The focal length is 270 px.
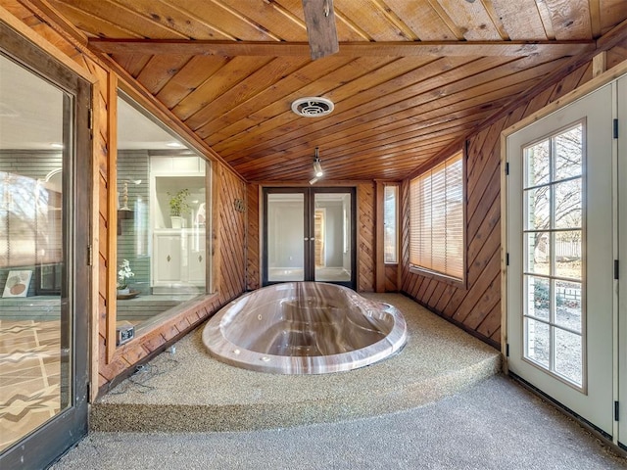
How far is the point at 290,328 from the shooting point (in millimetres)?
3738

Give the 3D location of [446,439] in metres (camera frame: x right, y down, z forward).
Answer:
(0.72, 1.11, 1.48)

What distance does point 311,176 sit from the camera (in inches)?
175

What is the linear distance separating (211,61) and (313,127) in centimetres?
107

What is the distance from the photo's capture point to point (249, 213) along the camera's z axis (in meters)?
4.70

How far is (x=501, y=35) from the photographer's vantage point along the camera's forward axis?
1358mm

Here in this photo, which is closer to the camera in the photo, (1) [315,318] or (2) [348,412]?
(2) [348,412]

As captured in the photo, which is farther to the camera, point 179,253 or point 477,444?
point 179,253

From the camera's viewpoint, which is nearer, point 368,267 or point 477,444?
point 477,444

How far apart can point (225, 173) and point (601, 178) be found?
3469mm

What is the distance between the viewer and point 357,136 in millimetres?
2688

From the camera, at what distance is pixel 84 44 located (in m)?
1.42

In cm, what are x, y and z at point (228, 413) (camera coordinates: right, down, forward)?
(-48, 100, 153)

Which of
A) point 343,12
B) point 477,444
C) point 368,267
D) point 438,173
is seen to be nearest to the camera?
point 343,12

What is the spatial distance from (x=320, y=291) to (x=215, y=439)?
2.57m

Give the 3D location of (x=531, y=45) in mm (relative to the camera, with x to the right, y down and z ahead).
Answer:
(1133, -986, 1415)

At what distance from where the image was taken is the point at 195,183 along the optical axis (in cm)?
359

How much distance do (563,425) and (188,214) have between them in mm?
4184

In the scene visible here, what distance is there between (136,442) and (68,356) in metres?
0.58

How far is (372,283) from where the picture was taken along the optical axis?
15.3 ft

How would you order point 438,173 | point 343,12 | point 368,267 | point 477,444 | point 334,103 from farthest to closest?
1. point 368,267
2. point 438,173
3. point 334,103
4. point 477,444
5. point 343,12

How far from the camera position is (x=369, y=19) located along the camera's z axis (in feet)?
4.12

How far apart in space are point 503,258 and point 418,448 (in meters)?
1.54
